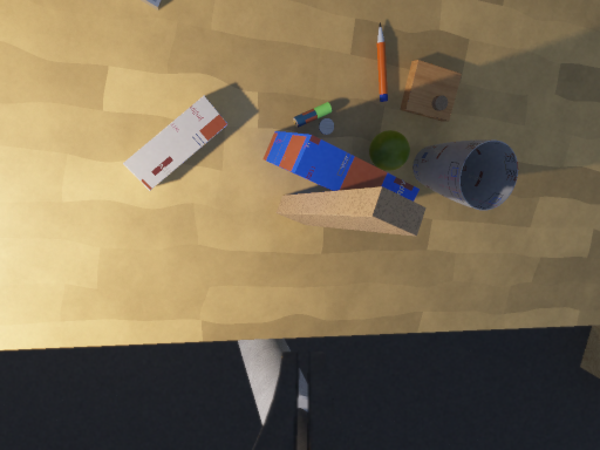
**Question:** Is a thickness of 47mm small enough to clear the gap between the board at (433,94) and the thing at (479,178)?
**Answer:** No.

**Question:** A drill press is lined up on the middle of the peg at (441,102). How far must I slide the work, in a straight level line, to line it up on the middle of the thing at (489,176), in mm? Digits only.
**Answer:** 88

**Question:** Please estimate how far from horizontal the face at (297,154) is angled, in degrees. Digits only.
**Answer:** 89

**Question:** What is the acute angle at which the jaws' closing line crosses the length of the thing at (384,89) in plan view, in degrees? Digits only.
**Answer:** 82

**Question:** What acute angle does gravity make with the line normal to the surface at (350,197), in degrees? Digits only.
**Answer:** 90

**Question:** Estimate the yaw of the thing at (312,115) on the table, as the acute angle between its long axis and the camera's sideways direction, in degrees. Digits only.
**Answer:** 22

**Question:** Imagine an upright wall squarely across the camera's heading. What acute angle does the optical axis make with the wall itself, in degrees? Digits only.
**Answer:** 22

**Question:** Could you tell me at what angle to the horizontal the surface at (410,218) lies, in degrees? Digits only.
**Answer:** 12

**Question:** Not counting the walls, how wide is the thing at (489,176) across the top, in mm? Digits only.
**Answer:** 82

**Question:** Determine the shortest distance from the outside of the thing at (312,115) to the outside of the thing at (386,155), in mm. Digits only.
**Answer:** 67

